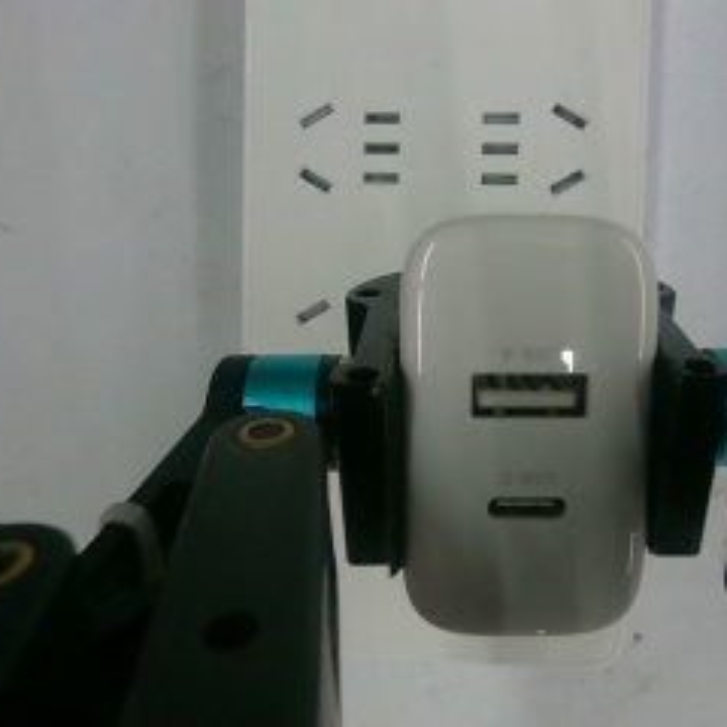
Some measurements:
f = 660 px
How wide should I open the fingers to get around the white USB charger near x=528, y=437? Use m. Around 0.034 metres
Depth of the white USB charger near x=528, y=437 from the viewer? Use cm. Around 9.3 centimetres
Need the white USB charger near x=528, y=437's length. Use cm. Around 6.1 centimetres
